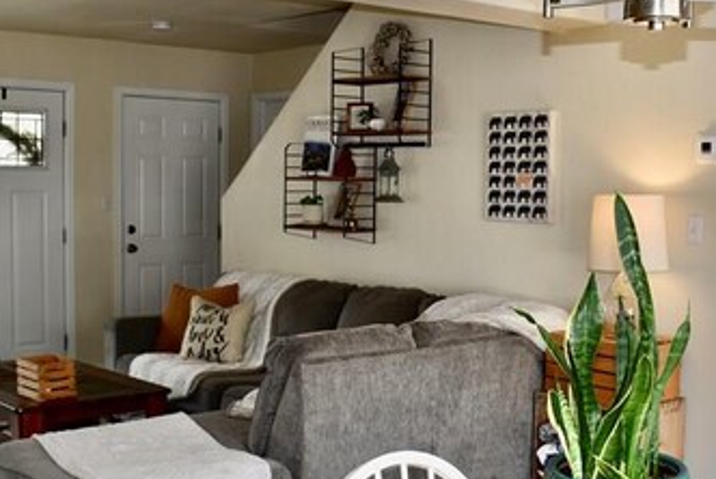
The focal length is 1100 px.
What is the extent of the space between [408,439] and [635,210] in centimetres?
126

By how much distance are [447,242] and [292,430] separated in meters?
2.17

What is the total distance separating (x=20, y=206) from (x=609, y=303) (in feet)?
15.5

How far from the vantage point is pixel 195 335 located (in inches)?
237

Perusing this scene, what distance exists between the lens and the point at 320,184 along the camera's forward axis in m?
6.60

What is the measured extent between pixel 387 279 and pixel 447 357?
207 centimetres

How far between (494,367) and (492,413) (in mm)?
177

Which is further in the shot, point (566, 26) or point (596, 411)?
point (566, 26)

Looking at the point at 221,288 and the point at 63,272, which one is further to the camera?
the point at 63,272

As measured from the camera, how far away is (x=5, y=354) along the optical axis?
302 inches

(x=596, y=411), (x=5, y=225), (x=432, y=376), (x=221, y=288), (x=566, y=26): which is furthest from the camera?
(x=5, y=225)

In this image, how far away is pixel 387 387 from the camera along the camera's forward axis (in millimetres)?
3809

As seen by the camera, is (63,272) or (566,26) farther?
(63,272)

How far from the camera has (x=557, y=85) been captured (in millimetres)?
4921

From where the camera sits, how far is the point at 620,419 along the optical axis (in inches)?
67.4

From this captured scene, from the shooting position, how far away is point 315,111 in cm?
654

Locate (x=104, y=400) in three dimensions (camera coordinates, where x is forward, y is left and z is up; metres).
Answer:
(4.78, 1.06, -0.68)

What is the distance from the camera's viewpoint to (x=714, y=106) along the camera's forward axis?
419 centimetres

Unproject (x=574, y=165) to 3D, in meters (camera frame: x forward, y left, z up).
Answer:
(4.84, -0.96, 0.33)

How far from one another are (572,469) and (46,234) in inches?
259

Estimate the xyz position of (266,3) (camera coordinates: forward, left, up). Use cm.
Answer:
(615, 50, 130)

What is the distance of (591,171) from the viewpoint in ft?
15.6

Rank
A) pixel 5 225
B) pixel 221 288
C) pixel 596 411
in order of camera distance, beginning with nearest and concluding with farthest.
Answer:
pixel 596 411, pixel 221 288, pixel 5 225
